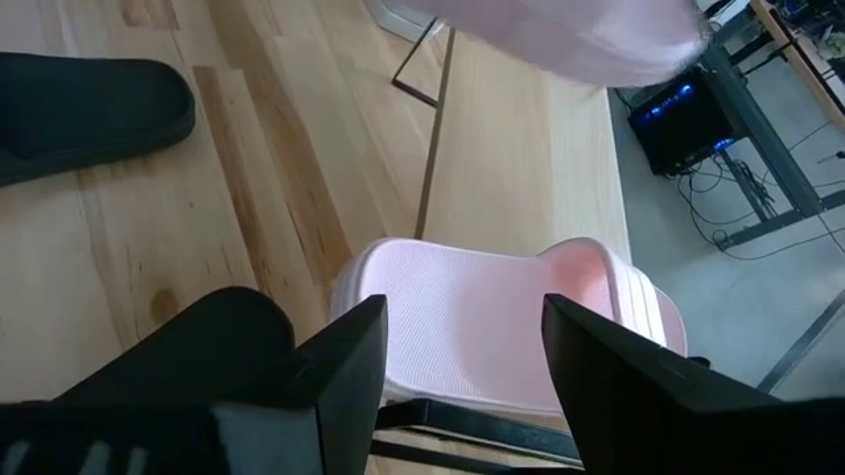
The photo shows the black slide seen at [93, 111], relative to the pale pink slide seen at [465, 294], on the left.
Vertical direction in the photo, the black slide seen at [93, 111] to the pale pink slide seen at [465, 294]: down.
